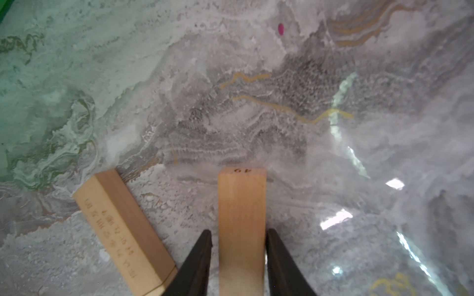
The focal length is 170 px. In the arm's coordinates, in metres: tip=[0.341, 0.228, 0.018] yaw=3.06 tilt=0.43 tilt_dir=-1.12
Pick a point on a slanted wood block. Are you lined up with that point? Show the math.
Slanted wood block: pixel (241, 205)
Where the gripper would land: (238, 239)
Error right in the picture ≈ 0.004 m
Error up in the picture ≈ 0.023 m
Picture right, in the arm's axes = (cos(yaw), sin(yaw)) = (cos(3.06), sin(3.06)) = (-0.997, 0.082)
Picture up, in the arm's axes = (-sin(yaw), cos(yaw)) = (-0.082, -0.997)
Move = error right * picture right + error up * picture up = 0.004 * (-0.997, 0.082) + 0.023 * (-0.082, -0.997) = (-0.006, -0.023) m
Target = tip + move = (0.341, 0.228) + (-0.006, -0.023) = (0.335, 0.205) m
Length of the move = sqrt((-0.006)^2 + (-0.023)^2) = 0.024 m
Lined up (within 0.02 m)? 0.024 >= 0.02, so no
